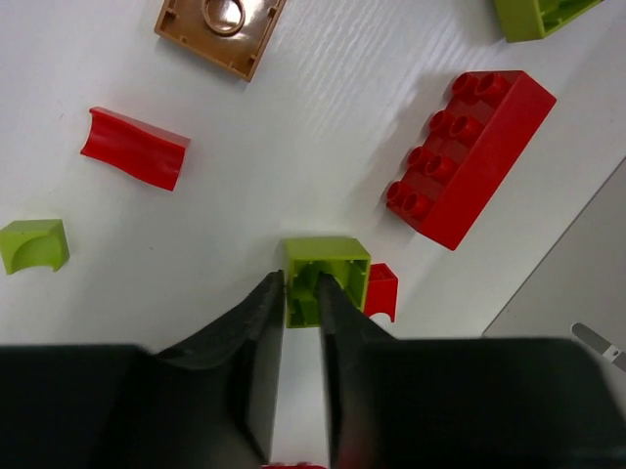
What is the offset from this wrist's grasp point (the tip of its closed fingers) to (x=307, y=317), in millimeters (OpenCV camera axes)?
(3, 14, 4)

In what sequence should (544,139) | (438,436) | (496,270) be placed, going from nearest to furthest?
(438,436), (544,139), (496,270)

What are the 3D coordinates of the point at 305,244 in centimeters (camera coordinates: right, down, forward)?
(-0.4, 0.4, 15.5)

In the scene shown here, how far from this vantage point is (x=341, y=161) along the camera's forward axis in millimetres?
154

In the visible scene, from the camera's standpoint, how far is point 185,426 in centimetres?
5.7

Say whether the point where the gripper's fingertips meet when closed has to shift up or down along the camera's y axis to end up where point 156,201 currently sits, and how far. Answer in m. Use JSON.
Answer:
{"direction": "up", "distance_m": 0.031}

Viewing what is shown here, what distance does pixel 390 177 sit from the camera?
0.161 m

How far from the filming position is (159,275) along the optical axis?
155mm

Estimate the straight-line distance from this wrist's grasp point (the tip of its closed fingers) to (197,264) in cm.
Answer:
4.3

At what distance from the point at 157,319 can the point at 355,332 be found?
0.109 meters

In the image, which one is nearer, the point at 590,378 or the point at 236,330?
the point at 590,378

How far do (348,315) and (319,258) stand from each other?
0.046 meters

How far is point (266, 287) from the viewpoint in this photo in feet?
0.437

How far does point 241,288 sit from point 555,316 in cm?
14.7

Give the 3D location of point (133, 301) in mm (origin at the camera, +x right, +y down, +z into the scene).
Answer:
(-75, 27, 157)

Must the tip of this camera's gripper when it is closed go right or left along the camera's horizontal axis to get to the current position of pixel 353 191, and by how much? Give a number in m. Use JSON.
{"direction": "right", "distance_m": 0.022}

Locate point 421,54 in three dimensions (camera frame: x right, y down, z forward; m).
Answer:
(0.040, -0.069, 0.145)

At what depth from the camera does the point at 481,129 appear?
0.425ft

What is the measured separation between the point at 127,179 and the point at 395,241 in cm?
11.3

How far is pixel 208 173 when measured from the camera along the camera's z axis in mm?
145

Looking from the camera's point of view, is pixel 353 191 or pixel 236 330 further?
pixel 353 191

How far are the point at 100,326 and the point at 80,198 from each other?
0.055 metres

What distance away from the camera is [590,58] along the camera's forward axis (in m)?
0.160

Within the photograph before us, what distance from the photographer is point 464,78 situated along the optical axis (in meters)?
0.144

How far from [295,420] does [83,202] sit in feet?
0.481

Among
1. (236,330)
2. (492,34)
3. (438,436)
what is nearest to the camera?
(438,436)
